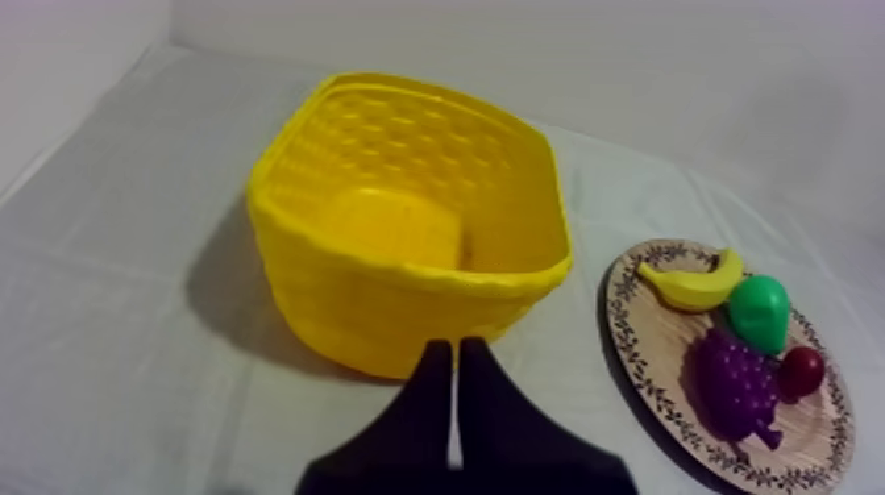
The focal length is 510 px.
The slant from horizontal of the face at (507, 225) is 75°.
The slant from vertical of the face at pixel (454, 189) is 13°.
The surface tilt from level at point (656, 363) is 7°.
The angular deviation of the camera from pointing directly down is 51°.
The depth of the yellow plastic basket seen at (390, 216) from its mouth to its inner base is 4.4 inches.
